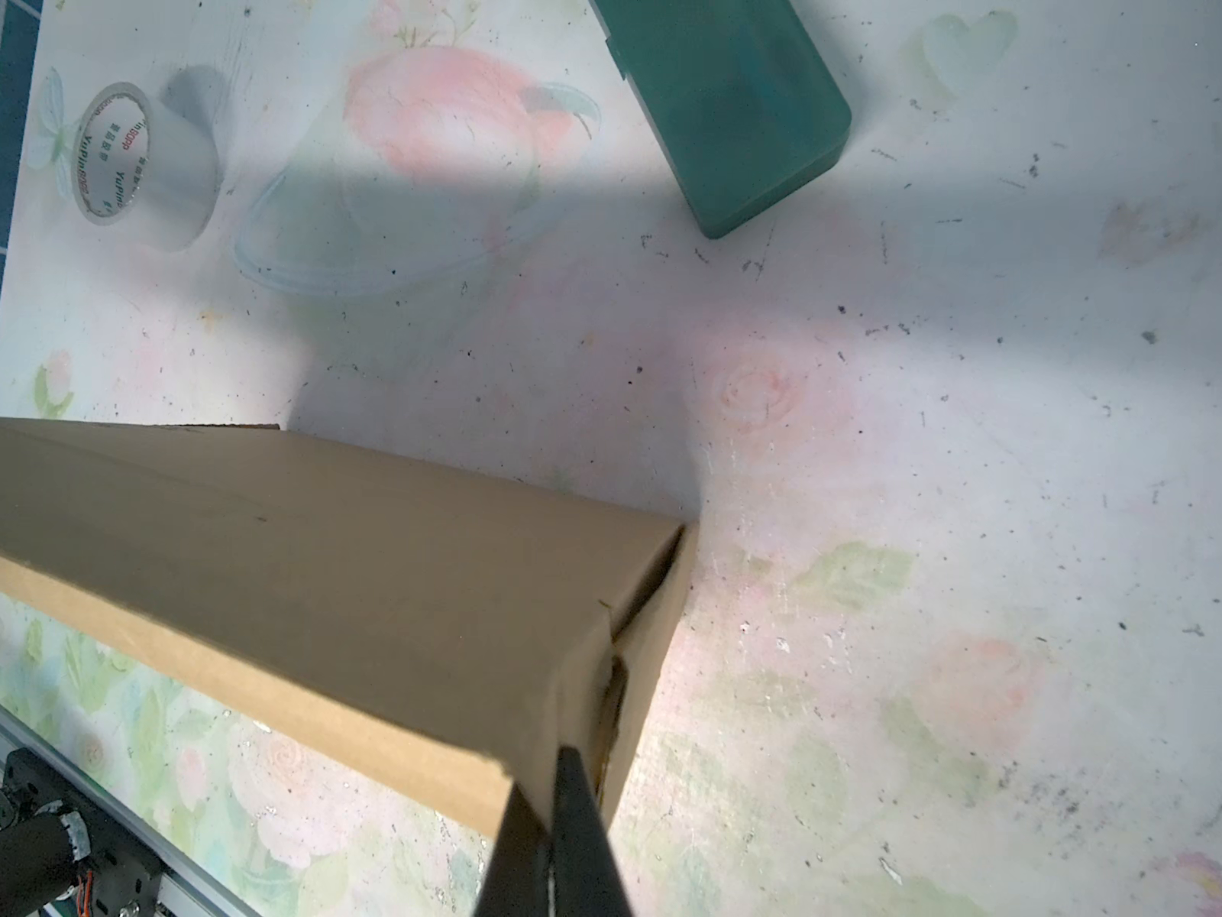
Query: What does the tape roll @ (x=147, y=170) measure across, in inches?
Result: ~4.1 inches
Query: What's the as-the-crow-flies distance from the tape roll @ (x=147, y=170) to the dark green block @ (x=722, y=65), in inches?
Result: ~14.4 inches
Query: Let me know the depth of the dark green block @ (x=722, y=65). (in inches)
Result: ~9.3 inches
